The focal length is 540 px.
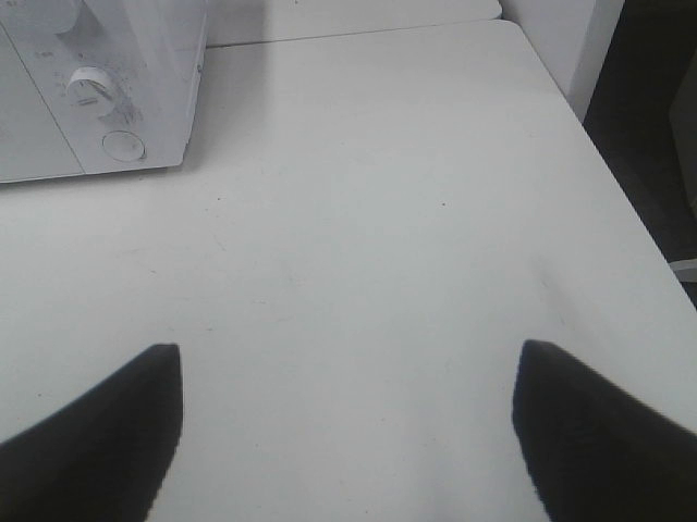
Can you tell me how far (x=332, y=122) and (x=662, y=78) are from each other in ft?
5.76

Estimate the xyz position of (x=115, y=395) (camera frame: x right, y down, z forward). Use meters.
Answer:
(-0.039, 0.026, 0.092)

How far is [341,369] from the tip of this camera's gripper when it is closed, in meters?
0.27

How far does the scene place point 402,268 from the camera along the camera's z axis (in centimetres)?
43.8

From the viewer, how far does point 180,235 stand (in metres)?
0.48

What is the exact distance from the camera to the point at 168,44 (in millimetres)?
507

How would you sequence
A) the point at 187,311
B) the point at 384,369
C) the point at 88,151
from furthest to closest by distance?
the point at 88,151, the point at 187,311, the point at 384,369

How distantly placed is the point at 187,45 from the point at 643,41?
2005 mm

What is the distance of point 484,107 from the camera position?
0.58 meters

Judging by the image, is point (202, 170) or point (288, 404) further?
point (202, 170)

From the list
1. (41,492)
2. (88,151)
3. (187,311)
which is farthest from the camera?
(88,151)

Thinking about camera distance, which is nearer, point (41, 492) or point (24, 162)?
point (41, 492)

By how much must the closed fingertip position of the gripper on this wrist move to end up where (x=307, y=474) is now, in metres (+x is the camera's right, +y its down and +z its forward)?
(-0.025, 0.114, 0.217)

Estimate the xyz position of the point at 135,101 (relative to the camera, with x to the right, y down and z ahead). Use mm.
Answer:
(-180, -117, 464)

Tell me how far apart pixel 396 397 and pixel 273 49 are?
1.576ft

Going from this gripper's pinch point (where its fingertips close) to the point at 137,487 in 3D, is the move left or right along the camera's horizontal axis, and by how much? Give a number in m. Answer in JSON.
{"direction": "left", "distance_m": 0.037}

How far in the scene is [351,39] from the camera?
0.68 metres

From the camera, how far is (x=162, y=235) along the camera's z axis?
1.581 feet

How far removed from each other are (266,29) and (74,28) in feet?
1.10

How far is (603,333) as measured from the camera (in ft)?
1.28

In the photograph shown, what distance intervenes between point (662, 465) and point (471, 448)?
11.38 inches

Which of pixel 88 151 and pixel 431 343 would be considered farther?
pixel 88 151

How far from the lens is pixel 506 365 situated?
0.38 metres

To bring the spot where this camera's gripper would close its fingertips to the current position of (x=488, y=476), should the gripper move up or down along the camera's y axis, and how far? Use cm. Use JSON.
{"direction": "down", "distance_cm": 11.1}

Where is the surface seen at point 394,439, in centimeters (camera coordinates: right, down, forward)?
(3.0, 12.8, 34.7)

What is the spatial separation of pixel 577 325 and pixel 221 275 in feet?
0.91

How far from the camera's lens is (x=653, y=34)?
6.796 feet
